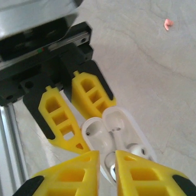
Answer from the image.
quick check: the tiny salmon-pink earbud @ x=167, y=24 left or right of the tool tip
right
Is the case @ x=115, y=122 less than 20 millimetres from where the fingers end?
nope
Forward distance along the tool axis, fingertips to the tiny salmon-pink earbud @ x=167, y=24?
0.406 metres
